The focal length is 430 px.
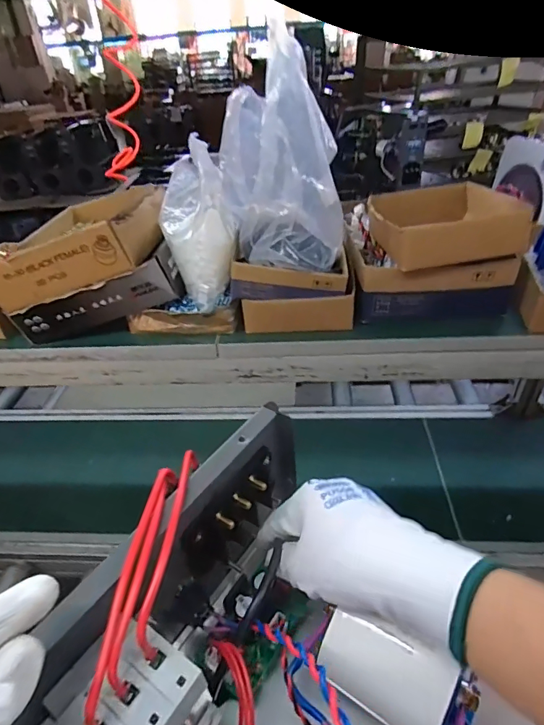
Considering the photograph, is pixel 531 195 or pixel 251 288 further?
pixel 531 195

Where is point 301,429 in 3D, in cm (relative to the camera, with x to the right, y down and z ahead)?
(6.3, 14.6, 92.9)

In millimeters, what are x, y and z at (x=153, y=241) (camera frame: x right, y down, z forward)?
(-145, -146, 532)

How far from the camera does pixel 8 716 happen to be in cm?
14.7

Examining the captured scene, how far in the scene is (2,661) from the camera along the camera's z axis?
0.495 ft

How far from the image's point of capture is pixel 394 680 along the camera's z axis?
0.23m

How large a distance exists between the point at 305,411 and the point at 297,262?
573 millimetres

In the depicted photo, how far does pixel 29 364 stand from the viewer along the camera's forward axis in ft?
1.78

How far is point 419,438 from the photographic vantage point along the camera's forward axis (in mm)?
864

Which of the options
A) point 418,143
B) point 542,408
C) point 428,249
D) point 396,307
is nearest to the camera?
point 428,249

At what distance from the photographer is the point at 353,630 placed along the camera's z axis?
0.808 ft

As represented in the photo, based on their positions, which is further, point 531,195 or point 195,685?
point 531,195

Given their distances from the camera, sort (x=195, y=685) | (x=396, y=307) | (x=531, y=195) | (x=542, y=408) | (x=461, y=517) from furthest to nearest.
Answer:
(x=531, y=195) → (x=542, y=408) → (x=461, y=517) → (x=396, y=307) → (x=195, y=685)

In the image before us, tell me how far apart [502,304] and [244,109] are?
36.3 centimetres

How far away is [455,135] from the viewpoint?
2.39 m

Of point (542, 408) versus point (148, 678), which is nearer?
point (148, 678)

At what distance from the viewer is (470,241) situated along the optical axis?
1.489 feet

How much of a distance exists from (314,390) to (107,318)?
1.01 meters

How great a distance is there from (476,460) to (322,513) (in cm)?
86.9

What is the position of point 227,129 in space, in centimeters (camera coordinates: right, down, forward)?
(-4.9, -25.5, 48.5)

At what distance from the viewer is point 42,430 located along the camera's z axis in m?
1.06

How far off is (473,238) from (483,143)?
235.9 cm
